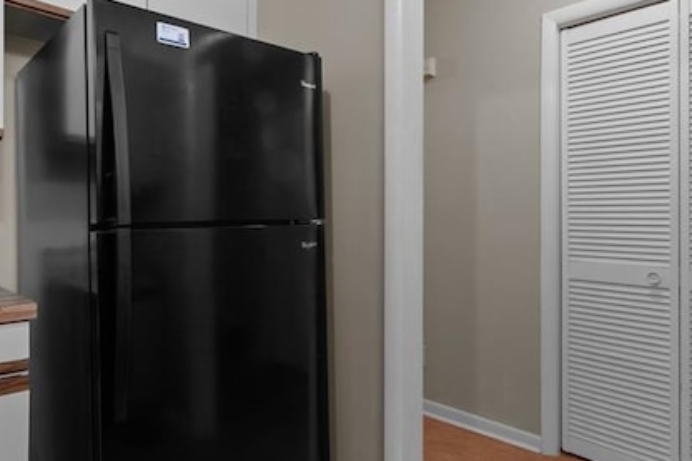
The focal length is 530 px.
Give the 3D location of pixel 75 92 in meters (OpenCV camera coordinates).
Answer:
(-0.70, -0.36, 1.31)

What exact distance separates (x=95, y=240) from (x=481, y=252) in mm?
2145

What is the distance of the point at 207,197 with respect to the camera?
1420 mm

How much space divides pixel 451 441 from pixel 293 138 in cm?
191

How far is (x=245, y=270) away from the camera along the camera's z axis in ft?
4.95

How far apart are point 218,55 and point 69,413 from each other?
106 centimetres

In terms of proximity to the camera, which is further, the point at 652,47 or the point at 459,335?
the point at 459,335

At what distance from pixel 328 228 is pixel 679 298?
1522mm

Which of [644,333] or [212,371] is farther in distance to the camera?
[644,333]

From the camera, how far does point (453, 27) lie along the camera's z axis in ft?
9.95

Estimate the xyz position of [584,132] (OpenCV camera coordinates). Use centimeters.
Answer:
(110, -46, 260)

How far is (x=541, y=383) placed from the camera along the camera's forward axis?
105 inches

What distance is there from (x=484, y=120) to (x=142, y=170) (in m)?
2.08

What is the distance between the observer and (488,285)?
2.89 m

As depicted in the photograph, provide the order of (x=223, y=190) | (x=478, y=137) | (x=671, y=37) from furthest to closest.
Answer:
(x=478, y=137) → (x=671, y=37) → (x=223, y=190)

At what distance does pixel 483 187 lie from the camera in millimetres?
2919

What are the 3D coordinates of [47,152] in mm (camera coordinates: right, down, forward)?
(-877, -229, 1477)

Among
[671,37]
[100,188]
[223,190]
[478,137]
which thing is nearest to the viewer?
[100,188]

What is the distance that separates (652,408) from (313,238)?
1.73 metres

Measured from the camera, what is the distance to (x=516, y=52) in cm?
277

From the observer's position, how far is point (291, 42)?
205cm

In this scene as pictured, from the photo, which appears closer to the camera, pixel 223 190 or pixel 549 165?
pixel 223 190

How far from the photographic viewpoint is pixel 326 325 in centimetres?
182
